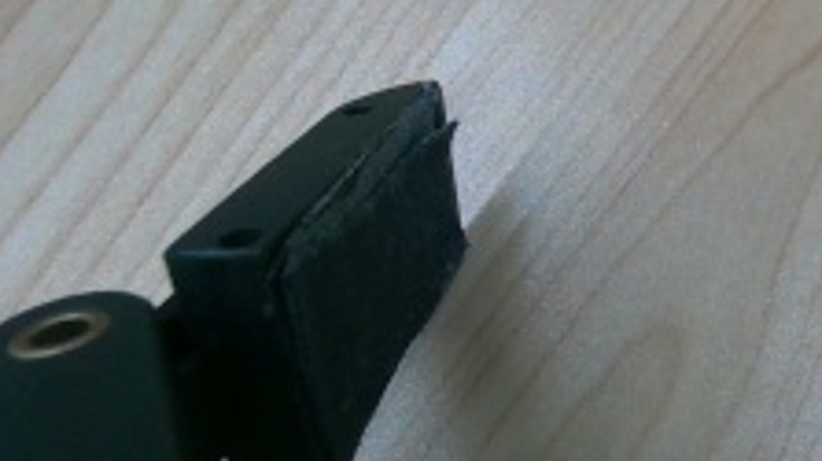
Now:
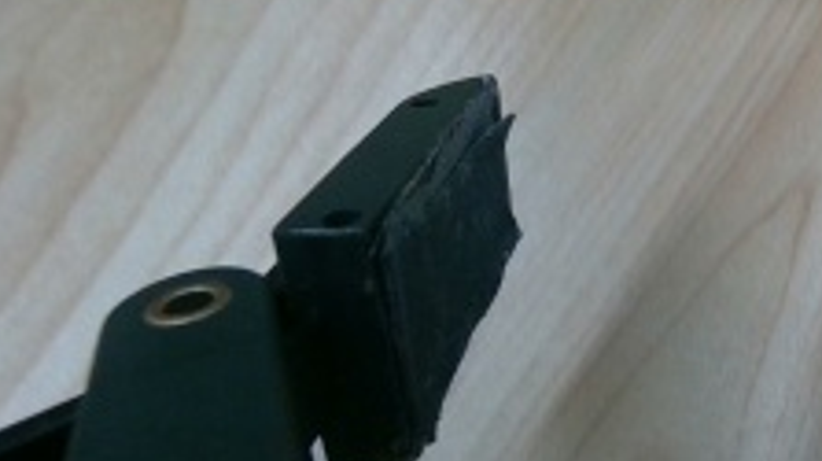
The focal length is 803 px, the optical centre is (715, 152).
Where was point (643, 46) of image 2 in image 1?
out of view
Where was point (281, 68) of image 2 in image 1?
out of view
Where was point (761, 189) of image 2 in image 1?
[797, 34]
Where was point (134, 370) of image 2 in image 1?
on the gripper
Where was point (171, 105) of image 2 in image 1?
out of view
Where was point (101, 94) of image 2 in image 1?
out of view
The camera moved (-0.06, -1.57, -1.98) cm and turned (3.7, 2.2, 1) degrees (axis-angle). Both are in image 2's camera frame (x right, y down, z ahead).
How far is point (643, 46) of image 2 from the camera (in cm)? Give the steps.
Same point in image 1: out of view, so can't triangulate
Depth ≈ 14.7 cm
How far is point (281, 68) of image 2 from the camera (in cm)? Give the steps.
Same point in image 1: out of view, so can't triangulate
Depth ≈ 14.2 cm
